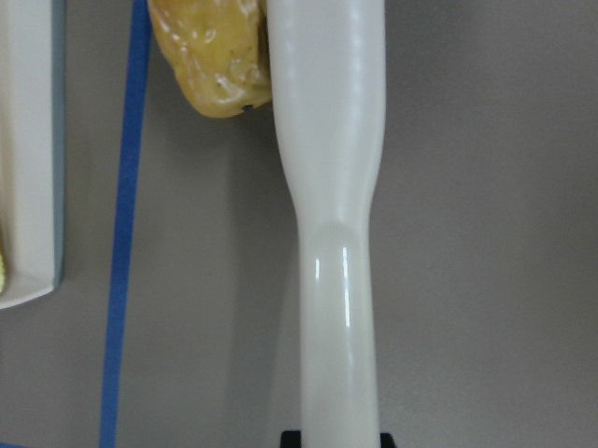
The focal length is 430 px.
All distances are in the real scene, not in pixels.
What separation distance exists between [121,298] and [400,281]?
6.04 inches

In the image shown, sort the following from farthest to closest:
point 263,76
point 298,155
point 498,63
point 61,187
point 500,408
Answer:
point 500,408, point 61,187, point 498,63, point 263,76, point 298,155

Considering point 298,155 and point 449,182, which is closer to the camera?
point 298,155

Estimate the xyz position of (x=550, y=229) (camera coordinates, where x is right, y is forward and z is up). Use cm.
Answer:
(12.8, 22.0, -0.3)

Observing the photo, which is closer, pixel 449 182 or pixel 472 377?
pixel 449 182

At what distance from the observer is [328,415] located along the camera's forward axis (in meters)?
0.129

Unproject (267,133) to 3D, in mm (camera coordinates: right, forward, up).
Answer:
(-16, 215, 44)

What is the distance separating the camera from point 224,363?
247 millimetres

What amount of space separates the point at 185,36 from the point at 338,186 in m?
0.084

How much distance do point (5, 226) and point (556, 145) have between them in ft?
0.932

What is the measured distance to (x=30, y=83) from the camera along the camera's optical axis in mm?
211

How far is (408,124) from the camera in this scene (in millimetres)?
211

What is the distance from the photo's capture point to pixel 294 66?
13.3cm

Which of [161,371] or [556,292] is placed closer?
[556,292]

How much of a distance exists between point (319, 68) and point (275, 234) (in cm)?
11.1

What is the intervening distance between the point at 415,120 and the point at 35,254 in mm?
210

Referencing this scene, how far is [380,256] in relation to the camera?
0.228 m

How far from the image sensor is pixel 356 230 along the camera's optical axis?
13.1cm

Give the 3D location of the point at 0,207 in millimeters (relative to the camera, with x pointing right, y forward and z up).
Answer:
(-158, 227, 8)

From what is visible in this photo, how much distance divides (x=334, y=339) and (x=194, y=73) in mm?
108

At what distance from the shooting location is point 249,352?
24.4 centimetres

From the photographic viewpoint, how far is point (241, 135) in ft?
0.706

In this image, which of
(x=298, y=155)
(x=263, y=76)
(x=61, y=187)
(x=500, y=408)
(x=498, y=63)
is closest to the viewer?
(x=298, y=155)
